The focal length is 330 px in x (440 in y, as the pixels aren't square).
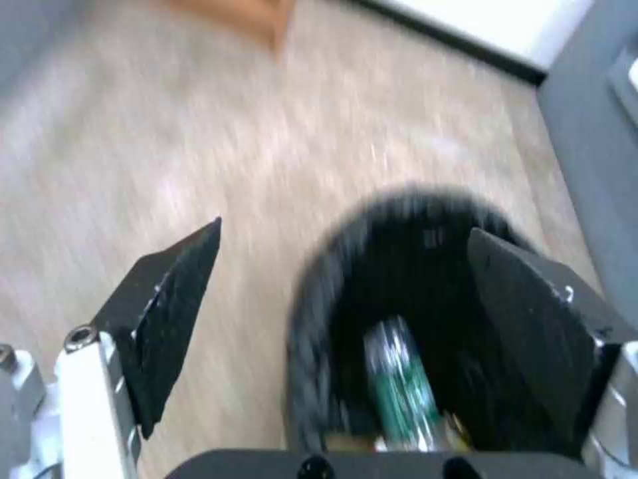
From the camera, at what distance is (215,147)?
0.612 metres

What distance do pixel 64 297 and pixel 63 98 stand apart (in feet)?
1.006

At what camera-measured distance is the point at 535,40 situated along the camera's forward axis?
1.002 metres

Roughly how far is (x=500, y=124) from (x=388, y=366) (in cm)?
80.2

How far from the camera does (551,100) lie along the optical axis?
985 millimetres

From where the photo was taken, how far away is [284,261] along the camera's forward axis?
21.32 inches

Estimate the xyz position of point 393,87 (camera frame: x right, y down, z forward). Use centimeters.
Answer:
(19.5, -30.0, 86.8)

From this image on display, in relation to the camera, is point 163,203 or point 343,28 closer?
point 163,203

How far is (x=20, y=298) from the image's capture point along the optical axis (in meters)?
0.413

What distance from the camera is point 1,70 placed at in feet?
1.682

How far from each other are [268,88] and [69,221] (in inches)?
17.01

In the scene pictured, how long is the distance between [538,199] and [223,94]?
778mm

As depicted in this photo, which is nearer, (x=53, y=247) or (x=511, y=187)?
(x=53, y=247)

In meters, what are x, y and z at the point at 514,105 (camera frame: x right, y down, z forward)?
(0.598, -0.305, 1.002)

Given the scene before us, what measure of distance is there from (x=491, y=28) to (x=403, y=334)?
95.5 cm

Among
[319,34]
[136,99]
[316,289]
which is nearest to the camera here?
[316,289]

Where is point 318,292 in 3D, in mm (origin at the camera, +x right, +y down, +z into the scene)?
(-1, 29, 228)

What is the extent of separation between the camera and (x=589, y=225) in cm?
77.0

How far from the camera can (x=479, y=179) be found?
2.573 ft

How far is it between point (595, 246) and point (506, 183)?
8.41 inches

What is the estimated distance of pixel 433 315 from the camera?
0.358 metres

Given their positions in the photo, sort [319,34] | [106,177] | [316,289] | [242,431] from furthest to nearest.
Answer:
[319,34], [106,177], [242,431], [316,289]

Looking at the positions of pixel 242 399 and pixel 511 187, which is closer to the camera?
pixel 242 399
